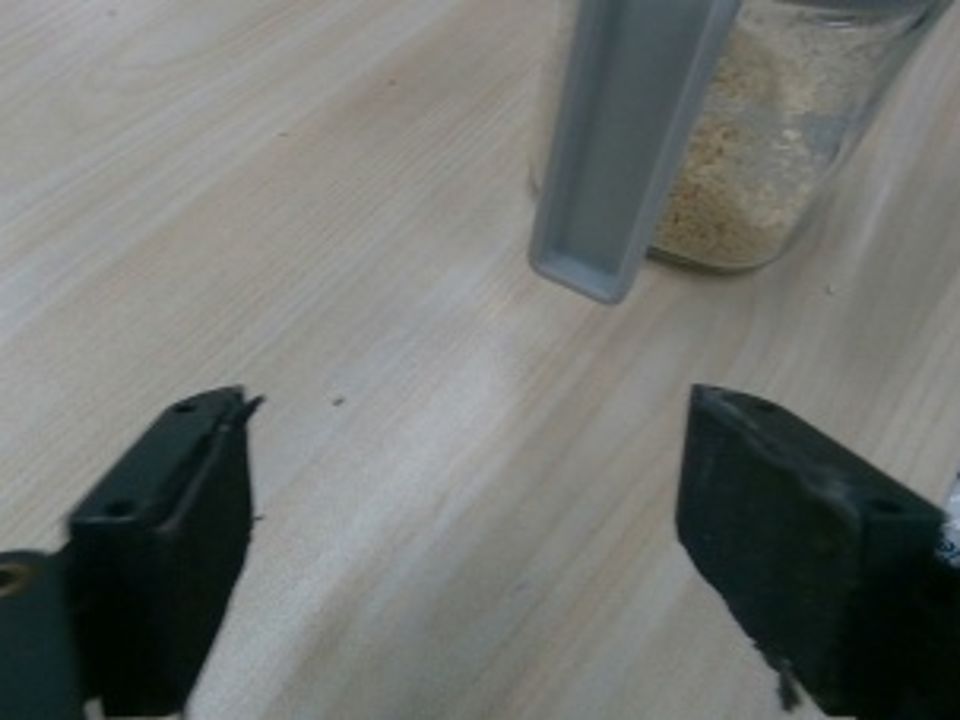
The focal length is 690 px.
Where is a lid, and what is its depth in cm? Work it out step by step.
Position in the image: (628, 144)
Edge pixels: (559, 109), (680, 156)
Span in the image = √((680 − 559)² + (156 − 109)²) = 130 px
Physical span ≈ 2.2 cm
Distance from the camera = focal length × physical span / span in the image = 690 × 2.2 / 130 = 11.7 cm
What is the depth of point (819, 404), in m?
0.154
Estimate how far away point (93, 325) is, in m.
0.170
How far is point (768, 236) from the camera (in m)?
0.162
